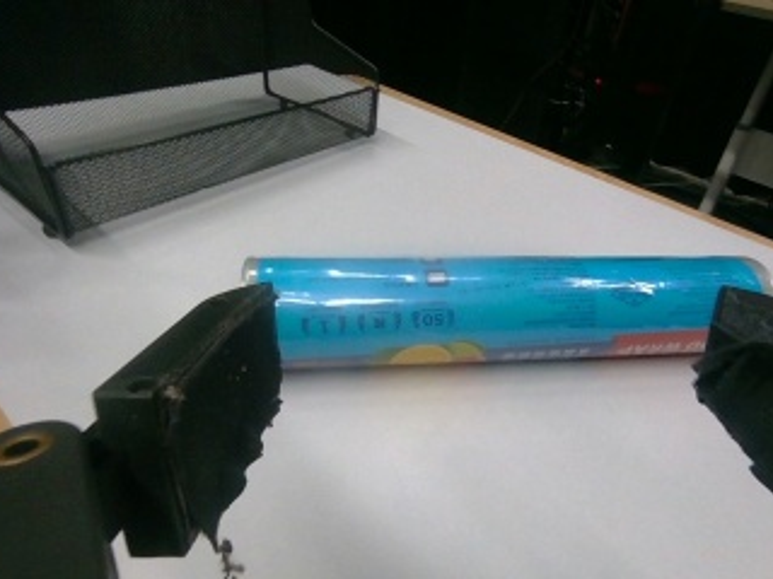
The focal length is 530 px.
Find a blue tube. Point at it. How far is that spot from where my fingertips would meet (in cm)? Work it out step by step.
Where the fingertips would meet: at (477, 319), depth ≈ 11.2 cm
Blue tube: at (370, 310), depth ≈ 26.3 cm
Ahead = object depth - fingertip depth = 26.3 - 11.2 = 15.1 cm
Right of the fingertips ≈ -4.2 cm
Down from the fingertips ≈ 0.4 cm
Straight-line distance = √(ahead² + right² + down²) = √(15.1² + (-4.2)² + 0.4²) = 15.7 cm
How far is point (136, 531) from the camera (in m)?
0.07
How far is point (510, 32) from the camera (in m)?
1.80
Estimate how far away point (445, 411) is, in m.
0.28
